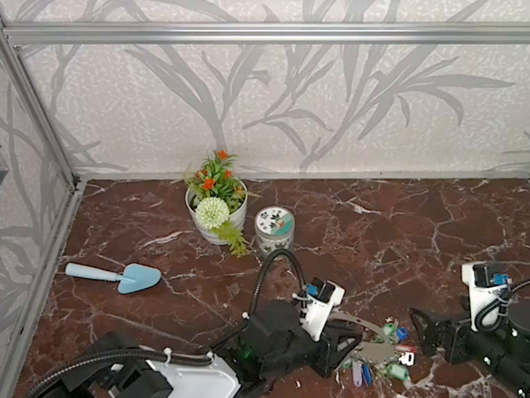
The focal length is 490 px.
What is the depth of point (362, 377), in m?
0.891
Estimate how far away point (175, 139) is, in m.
1.201
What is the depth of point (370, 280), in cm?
105.2
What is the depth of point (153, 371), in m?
0.490
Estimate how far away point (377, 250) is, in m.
1.102
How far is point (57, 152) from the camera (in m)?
1.183
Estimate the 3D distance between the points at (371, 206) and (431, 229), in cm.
14.8
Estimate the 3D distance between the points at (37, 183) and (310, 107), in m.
0.659
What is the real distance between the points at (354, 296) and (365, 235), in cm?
17.1
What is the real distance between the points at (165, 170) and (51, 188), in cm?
27.8
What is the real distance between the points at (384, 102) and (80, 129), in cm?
72.0
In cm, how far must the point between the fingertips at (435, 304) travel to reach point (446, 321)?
9.8
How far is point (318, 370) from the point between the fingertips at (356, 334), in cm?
10.5
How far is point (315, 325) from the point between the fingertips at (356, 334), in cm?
10.8
